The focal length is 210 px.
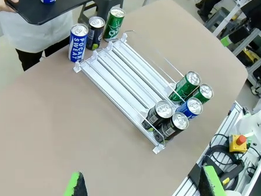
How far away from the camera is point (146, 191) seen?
1.843 ft

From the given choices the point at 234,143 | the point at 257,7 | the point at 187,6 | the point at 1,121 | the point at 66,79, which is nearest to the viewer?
the point at 257,7

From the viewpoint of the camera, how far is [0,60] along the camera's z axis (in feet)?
5.003

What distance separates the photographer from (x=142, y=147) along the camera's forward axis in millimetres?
620

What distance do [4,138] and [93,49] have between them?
417 mm

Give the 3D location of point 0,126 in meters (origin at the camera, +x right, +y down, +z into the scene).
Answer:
(-0.370, 0.074, 0.516)

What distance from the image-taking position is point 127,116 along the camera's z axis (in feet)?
2.118

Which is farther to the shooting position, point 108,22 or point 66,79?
point 108,22

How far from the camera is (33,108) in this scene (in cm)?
57.0

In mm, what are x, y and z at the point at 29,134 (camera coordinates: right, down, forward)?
(-282, 96, 534)

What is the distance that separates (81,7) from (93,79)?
5.157 ft

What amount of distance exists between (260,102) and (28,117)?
242.0cm

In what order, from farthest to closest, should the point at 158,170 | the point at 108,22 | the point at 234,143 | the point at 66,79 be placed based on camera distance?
1. the point at 234,143
2. the point at 108,22
3. the point at 66,79
4. the point at 158,170

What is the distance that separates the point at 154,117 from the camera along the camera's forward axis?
0.559 metres

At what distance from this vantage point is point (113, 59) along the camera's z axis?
0.724m

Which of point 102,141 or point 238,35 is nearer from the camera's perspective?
point 238,35

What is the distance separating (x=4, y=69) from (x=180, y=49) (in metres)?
1.398

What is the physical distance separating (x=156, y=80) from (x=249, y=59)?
2.051 meters

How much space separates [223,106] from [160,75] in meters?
0.294

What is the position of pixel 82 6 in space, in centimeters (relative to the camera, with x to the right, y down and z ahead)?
(-47.2, -91.8, 193.4)

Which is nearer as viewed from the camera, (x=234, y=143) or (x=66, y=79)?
(x=66, y=79)

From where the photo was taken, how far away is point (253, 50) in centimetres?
226.7

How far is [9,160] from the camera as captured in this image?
19.07 inches
